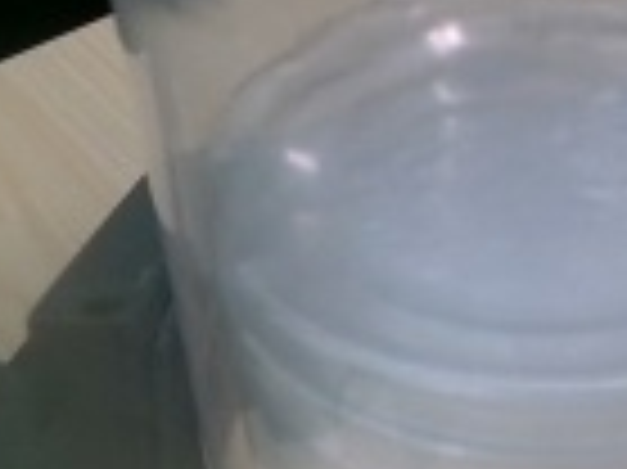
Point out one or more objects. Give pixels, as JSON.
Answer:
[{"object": "container", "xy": [579, 124]}]

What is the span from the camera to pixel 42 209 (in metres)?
0.38

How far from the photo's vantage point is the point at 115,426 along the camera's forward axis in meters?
0.08

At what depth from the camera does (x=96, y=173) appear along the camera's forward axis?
1.296 feet

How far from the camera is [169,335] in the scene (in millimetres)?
79
